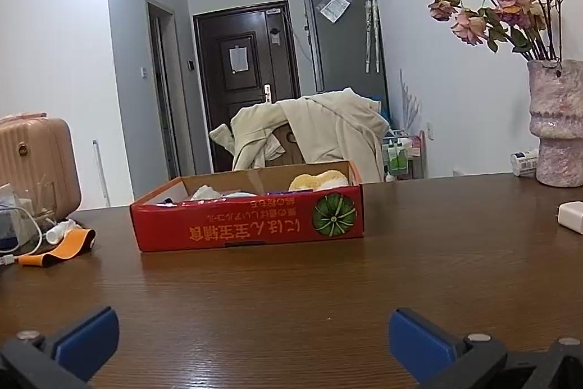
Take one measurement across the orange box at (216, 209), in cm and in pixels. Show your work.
Real size: about 32.2 cm
Edge pixels: (131, 217), (362, 198)
Size in pixels = sqrt((362 - 131)^2 + (217 - 198)^2) = 232 px
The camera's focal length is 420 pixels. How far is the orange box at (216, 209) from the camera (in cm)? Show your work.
Distance from the camera = focal length * real size / size in pixels = 420 * 32.2 / 232 = 58.3 cm
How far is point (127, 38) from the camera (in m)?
3.073
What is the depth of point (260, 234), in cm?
56.3
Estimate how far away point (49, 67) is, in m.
2.890
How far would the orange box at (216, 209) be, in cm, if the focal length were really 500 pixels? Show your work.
Distance from the camera = focal length * real size / size in pixels = 500 * 32.2 / 232 = 69.4 cm
